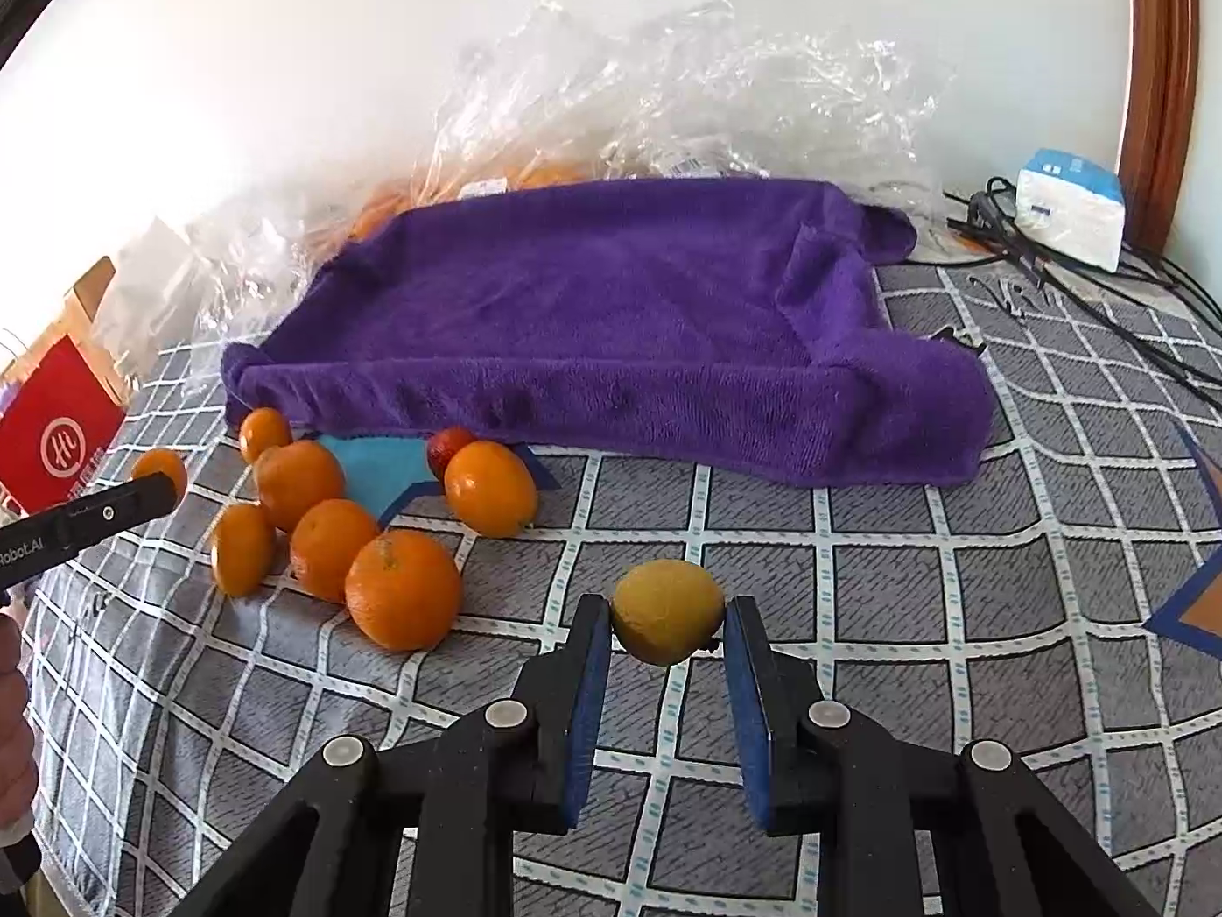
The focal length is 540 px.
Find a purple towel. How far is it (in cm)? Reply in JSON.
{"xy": [678, 319], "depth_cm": 25.3}
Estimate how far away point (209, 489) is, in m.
0.226
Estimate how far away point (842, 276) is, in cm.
22.0
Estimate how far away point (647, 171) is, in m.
0.342
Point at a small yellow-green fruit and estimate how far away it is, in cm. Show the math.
Position in the image: (668, 603)
Edges: (621, 642), (709, 574)
Span in pixels = √((709 - 621)² + (642 - 574)²) = 111 px
Real span ≈ 2.4 cm
Depth = focal length · real span / span in pixels = 540 · 2.4 / 111 = 11.7 cm
